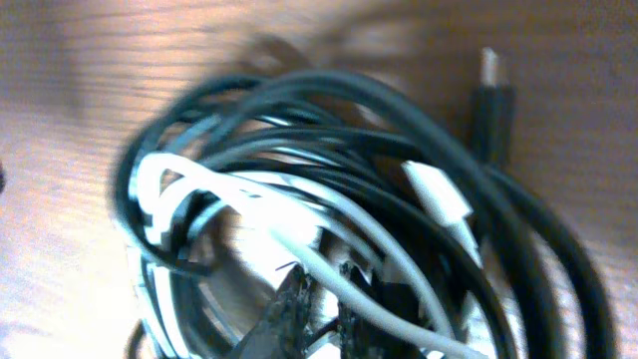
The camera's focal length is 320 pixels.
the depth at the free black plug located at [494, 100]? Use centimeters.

Approx. 8 centimeters.

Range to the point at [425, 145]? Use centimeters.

Approx. 7 centimeters.

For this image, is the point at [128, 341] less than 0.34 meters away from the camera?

Yes.

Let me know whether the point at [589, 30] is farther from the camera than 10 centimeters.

No.

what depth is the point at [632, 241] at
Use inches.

Approx. 3 inches.

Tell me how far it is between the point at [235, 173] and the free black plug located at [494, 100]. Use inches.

Approx. 3 inches.

